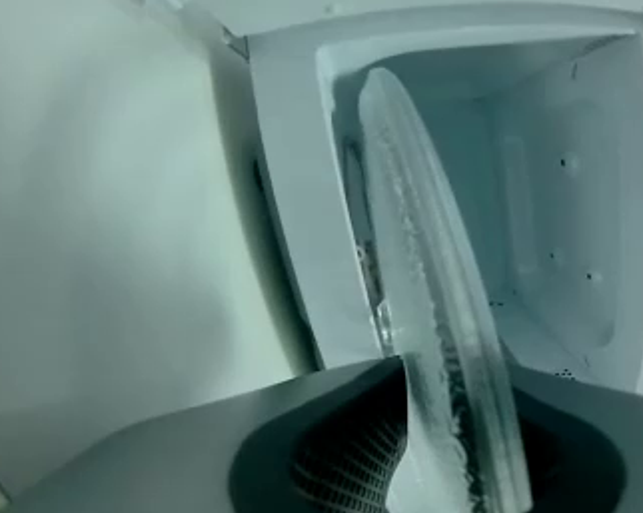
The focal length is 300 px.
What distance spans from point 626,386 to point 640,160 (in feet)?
0.568

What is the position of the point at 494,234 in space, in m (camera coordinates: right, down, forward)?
(0.215, -0.024, 0.336)

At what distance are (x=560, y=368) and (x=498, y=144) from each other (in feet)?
0.845

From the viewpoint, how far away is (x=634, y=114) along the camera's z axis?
0.097 m

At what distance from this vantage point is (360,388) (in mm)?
89

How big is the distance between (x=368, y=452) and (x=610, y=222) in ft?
0.683

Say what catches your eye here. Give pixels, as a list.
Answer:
- turntable plate [428,284]

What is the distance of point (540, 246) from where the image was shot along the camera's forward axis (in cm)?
26.6

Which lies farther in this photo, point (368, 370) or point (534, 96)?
point (534, 96)

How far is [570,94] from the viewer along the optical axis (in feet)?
0.486

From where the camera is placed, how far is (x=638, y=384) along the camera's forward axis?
0.135 metres

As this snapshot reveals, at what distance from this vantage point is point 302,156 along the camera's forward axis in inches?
4.97

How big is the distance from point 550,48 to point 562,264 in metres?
0.198

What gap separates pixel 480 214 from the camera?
1.094 feet

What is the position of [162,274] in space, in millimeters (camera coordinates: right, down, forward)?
(-58, 7, 113)

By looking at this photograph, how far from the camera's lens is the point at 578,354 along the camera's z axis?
20.2 cm

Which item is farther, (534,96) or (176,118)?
(534,96)
